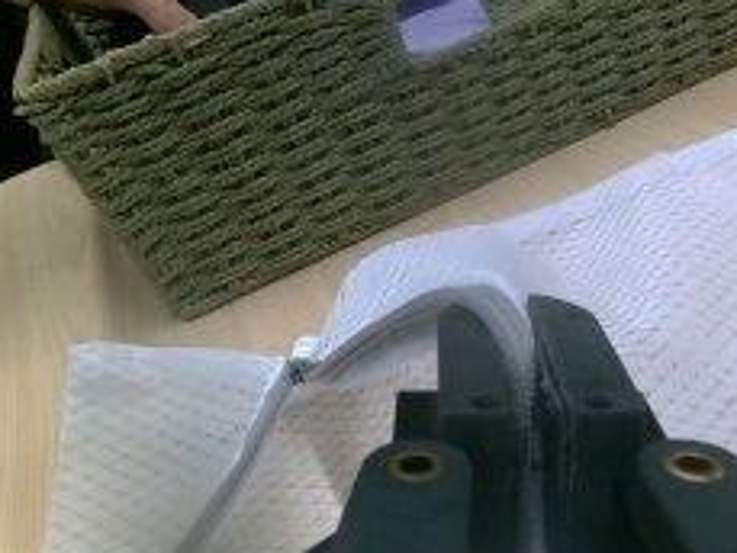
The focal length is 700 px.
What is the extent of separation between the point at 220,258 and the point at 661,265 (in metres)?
0.195

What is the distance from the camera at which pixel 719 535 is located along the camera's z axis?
5.5cm

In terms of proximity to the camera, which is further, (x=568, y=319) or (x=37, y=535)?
(x=37, y=535)

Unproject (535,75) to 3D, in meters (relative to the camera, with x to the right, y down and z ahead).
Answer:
(0.081, -0.097, 0.335)

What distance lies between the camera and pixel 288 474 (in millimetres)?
253

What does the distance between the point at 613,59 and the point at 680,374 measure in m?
0.180

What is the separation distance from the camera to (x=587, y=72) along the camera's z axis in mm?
340

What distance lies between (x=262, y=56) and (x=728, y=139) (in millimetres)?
215

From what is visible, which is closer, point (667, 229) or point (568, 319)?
point (568, 319)

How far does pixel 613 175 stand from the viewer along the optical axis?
1.083ft

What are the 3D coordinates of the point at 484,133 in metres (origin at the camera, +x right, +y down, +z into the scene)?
(0.057, -0.070, 0.341)

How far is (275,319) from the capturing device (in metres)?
0.329

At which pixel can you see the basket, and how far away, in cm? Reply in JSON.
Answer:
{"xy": [413, 133], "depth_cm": 33.1}

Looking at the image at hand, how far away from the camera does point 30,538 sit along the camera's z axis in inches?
10.86

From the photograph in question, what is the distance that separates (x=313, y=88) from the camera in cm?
30.9

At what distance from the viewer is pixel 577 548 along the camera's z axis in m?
0.076

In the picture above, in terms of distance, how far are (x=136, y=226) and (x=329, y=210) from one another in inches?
3.34
